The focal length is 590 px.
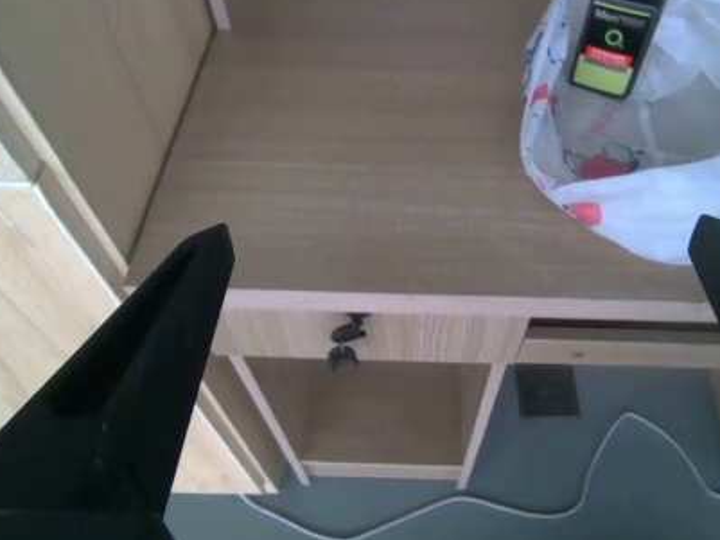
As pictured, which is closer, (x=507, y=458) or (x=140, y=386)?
(x=140, y=386)

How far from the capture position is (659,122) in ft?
1.70

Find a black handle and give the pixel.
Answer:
(349, 336)

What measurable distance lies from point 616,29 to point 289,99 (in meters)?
0.30

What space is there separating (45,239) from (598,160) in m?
0.43

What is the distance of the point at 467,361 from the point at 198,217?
0.895 ft

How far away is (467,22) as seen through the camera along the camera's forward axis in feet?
2.03

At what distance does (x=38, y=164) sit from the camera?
0.38 meters

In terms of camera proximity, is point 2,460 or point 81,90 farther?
point 81,90

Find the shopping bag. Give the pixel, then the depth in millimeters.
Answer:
(674, 112), 525 millimeters

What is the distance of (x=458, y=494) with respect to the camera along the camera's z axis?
100.1cm

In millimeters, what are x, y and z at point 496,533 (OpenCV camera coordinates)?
(225, 436, 964)

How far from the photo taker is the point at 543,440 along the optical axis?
3.409 feet

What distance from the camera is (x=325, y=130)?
53.6 cm

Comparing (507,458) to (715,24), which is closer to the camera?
(715,24)

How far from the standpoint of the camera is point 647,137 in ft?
1.67

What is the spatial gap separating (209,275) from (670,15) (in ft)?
1.89

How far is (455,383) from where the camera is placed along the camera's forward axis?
0.97 m

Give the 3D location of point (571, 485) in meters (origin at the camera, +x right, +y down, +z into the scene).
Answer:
(0.364, 0.371, 0.995)
